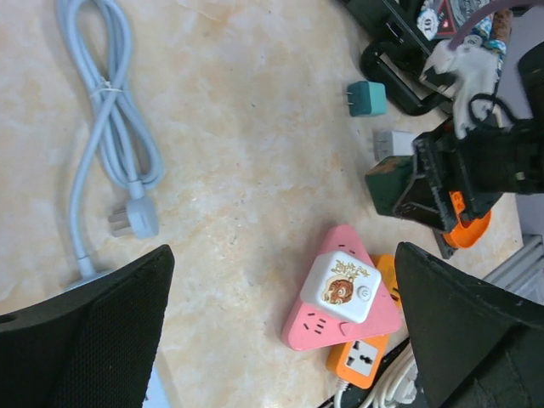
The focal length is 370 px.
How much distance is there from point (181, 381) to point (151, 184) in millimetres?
190

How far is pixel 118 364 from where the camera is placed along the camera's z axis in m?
0.10

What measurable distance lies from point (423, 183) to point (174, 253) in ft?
0.82

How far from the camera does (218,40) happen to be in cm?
37.9

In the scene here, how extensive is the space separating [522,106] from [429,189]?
48.3 cm

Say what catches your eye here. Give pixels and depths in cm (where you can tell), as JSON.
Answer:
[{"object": "bundled grey cable", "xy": [111, 110]}, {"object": "three-pin plug", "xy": [133, 217], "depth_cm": 30.4}]

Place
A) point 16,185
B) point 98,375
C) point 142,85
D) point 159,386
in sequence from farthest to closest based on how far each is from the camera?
point 142,85 > point 159,386 > point 16,185 > point 98,375

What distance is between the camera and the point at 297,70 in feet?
1.41

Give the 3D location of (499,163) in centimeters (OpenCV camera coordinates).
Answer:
(19.1, -3.4, 29.9)

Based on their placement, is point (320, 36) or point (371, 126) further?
point (371, 126)

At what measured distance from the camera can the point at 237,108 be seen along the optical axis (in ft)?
1.28

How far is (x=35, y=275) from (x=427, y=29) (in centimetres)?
51.7

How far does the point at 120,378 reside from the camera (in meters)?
0.10

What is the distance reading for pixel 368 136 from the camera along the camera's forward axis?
19.21 inches

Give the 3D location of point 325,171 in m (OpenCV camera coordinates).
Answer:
(0.066, -0.040, 0.449)

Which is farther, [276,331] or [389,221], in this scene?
[389,221]

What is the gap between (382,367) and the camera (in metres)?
0.49

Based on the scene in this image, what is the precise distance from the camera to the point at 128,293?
106 millimetres
